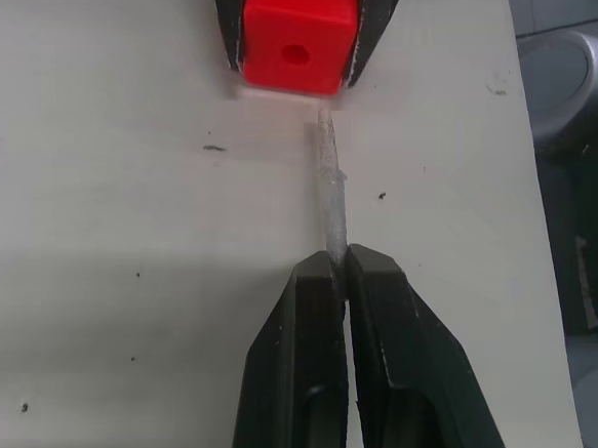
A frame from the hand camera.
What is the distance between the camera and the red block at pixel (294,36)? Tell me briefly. Depth: 10.2cm.
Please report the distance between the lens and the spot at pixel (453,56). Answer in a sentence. I'd say 13.7cm.
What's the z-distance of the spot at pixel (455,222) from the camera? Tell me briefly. Maybe 11.8cm.
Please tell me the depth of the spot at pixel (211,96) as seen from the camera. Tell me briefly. Approximately 12.0cm.
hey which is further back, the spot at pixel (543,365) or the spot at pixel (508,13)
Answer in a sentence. The farther one is the spot at pixel (508,13).
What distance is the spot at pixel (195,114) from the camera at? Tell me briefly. Close to 11.8cm.
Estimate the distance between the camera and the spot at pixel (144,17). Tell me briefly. Looks like 12.6cm.
